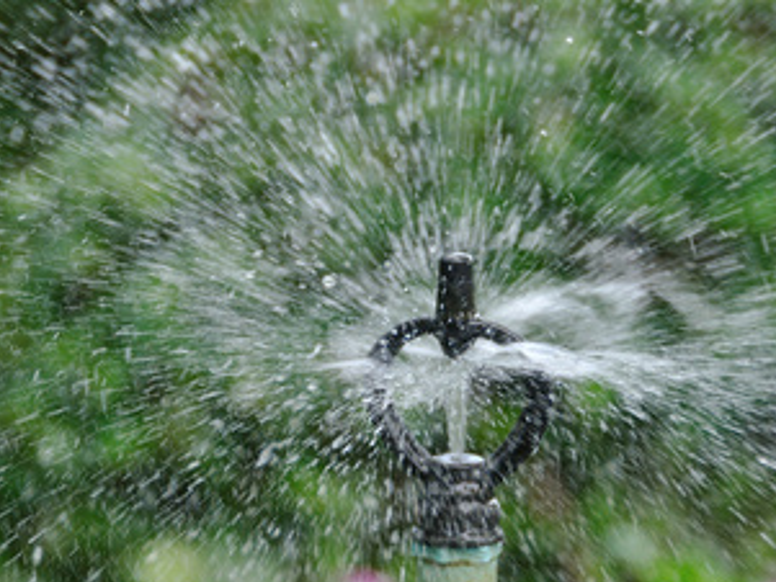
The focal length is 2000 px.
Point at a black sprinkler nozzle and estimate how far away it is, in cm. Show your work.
Position in the image: (455, 343)
Opposite edges: (439, 261), (488, 488)
Size in the image = sqrt((488 - 439)**2 + (488 - 261)**2) = 232 px
Actual size ~ 7.0 cm
Distance = focal length * actual size / size in the image = 2000 * 7.0 / 232 = 60.3 cm
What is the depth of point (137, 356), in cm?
78.6
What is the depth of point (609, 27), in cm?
78.4
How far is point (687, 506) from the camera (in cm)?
82.5
